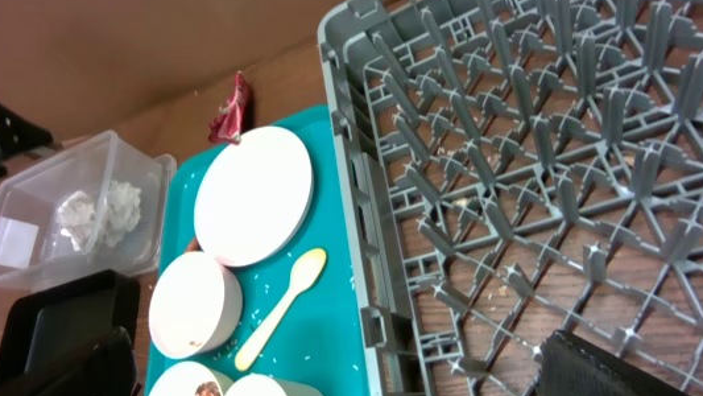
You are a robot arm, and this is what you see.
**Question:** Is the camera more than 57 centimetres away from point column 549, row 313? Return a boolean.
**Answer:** false

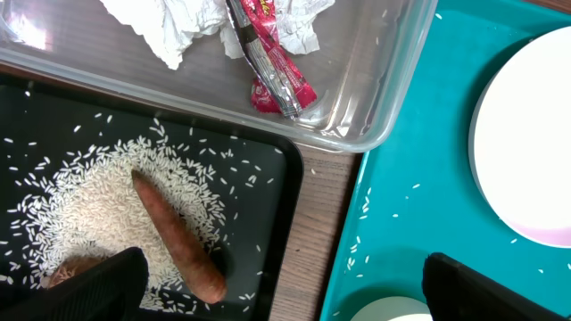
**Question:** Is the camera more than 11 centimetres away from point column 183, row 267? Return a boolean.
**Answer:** true

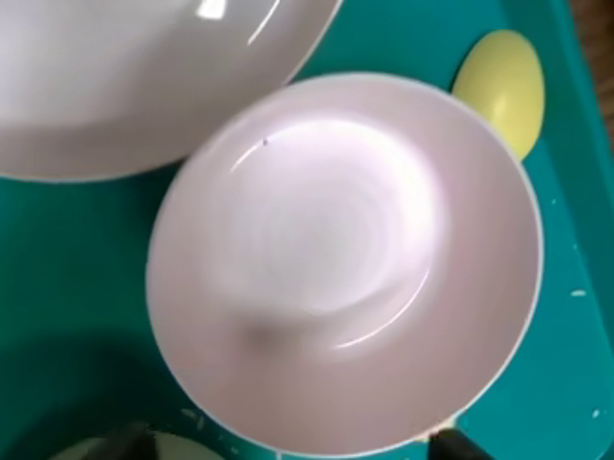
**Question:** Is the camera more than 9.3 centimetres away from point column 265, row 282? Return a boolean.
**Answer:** true

